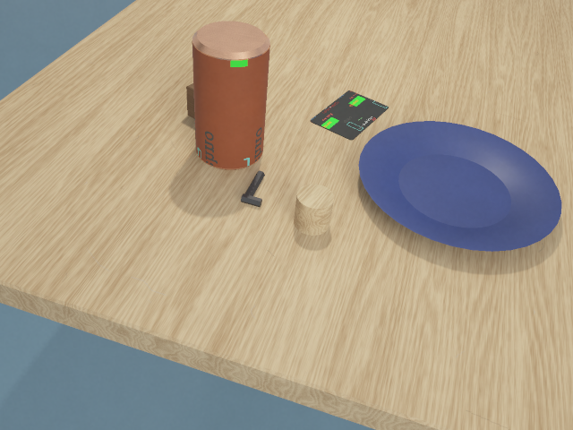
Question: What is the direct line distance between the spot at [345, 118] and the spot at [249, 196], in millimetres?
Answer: 176

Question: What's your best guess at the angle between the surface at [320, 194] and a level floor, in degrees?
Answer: 0

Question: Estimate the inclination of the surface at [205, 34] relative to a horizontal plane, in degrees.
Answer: 0

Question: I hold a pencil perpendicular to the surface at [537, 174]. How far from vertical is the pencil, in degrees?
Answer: 17

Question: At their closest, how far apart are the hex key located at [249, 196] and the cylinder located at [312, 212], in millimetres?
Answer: 33

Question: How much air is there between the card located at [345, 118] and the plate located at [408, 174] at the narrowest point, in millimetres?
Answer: 29

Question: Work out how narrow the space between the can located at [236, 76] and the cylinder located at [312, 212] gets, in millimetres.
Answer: 74

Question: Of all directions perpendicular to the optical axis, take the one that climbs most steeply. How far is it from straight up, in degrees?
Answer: 43

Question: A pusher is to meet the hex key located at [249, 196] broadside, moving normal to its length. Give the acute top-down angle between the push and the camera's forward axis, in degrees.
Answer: 72

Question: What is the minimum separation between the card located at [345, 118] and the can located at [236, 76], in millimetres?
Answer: 71

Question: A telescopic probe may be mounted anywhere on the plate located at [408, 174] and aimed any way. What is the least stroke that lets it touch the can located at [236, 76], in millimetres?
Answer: 94

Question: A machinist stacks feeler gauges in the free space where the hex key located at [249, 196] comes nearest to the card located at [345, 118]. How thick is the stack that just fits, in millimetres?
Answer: 108

